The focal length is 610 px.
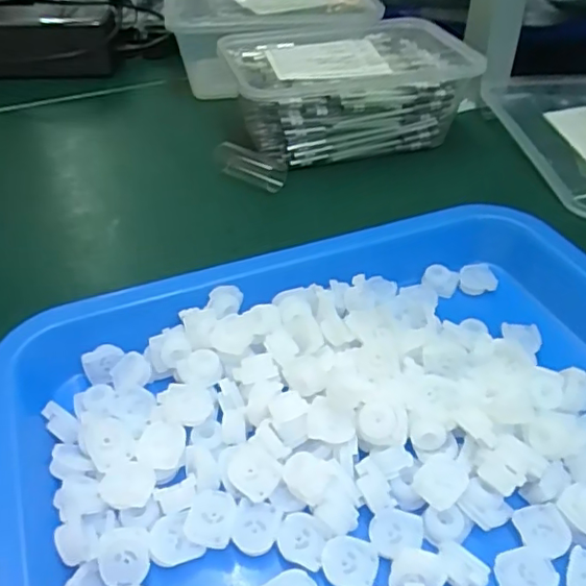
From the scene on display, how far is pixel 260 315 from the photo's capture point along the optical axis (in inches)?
10.88

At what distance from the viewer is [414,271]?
1.086ft

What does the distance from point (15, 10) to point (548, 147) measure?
0.485m

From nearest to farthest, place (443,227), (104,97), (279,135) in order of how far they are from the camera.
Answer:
1. (443,227)
2. (279,135)
3. (104,97)

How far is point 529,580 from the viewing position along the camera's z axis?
20.5cm

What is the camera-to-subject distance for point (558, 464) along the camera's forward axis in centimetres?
22.5

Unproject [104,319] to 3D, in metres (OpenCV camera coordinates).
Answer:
(-0.087, 0.012, 0.282)

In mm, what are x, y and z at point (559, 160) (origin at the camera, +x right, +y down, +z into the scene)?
(191, -95, 438)

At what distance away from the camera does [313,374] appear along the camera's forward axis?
0.245 m

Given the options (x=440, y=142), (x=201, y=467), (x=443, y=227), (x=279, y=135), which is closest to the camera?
(x=201, y=467)

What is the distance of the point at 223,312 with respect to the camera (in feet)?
0.913

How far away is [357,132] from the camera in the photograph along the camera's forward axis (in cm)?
42.9

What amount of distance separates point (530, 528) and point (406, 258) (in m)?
0.153

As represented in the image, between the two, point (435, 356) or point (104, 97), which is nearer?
point (435, 356)

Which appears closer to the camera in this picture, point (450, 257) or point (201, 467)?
point (201, 467)

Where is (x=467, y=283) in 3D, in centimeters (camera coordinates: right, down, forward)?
(9.4, -0.5, 33.0)

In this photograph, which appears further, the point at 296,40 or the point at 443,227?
the point at 296,40

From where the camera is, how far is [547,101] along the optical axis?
48.7 cm

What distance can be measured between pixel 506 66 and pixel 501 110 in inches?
1.46

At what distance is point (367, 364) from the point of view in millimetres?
248

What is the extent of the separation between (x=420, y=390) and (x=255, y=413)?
0.220 ft

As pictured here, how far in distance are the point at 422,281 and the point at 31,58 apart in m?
0.414
